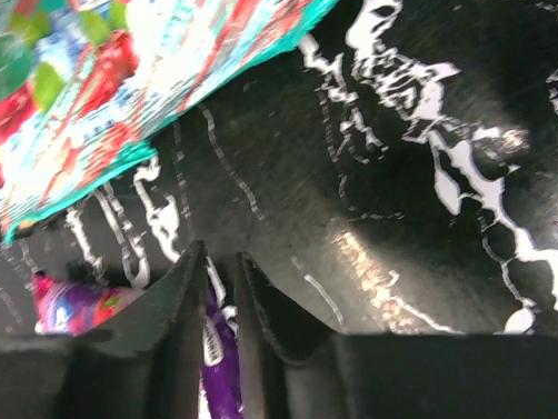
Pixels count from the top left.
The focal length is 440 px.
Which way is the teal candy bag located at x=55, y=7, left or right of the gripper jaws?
left
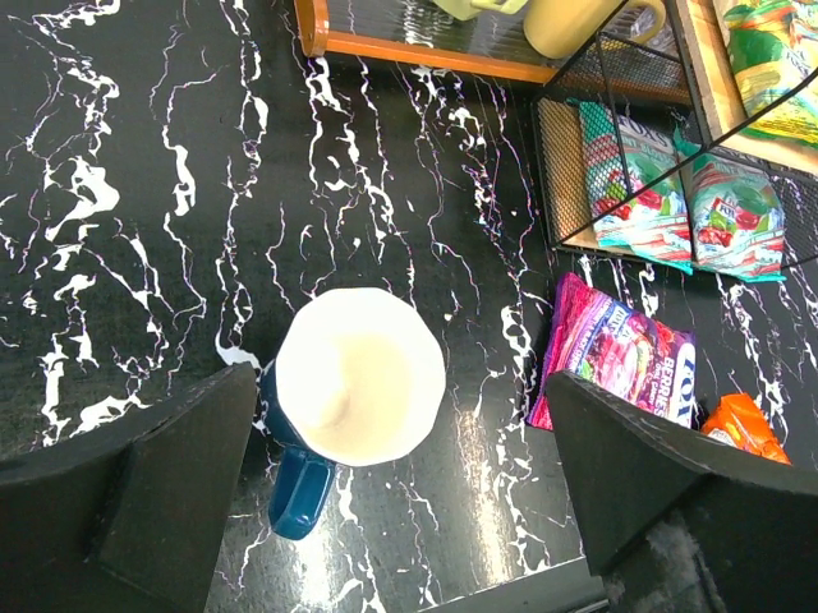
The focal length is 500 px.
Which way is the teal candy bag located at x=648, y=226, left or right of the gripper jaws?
right
